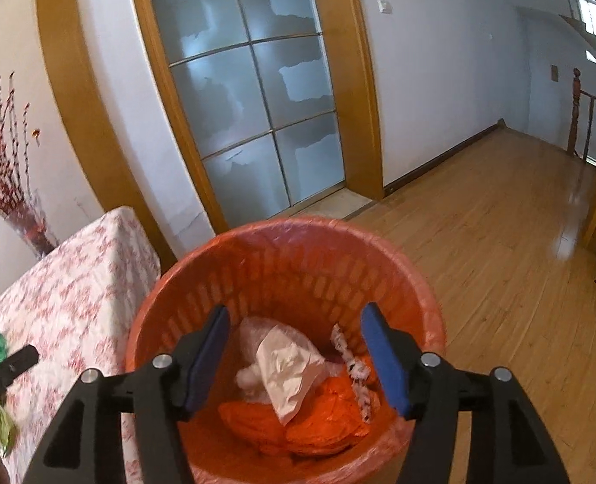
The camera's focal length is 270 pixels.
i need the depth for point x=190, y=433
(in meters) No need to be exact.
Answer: 0.18 m
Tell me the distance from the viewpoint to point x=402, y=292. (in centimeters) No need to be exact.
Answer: 22 cm
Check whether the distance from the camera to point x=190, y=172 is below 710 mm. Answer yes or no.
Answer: No
